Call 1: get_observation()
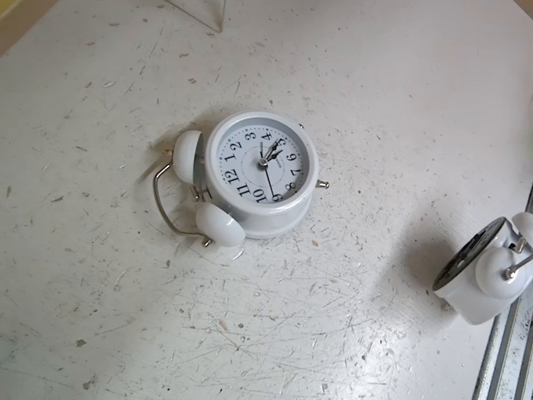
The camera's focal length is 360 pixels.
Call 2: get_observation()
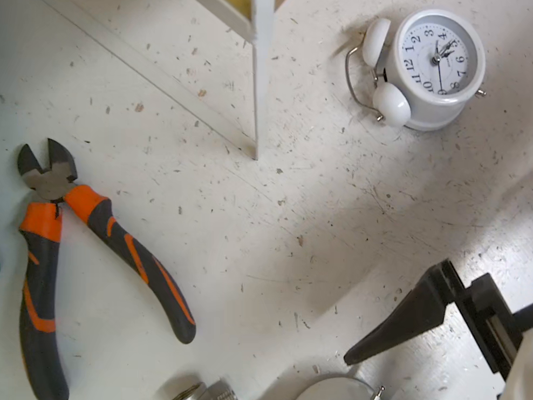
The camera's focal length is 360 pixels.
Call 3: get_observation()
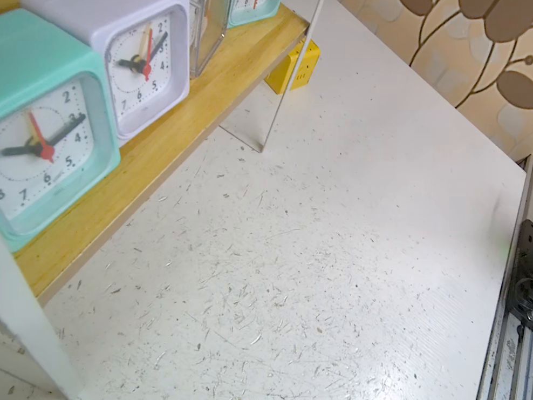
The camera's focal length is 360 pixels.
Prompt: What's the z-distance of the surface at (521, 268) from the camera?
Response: approx. 459mm

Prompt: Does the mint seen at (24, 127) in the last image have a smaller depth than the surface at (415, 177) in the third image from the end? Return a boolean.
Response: true

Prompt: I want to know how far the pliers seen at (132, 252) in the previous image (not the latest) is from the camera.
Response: approx. 265mm

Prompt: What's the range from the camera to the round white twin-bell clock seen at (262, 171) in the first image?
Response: approx. 277mm

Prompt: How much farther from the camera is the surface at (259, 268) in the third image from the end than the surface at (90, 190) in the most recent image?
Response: 94mm

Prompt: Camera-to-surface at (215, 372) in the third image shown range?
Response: approx. 312mm

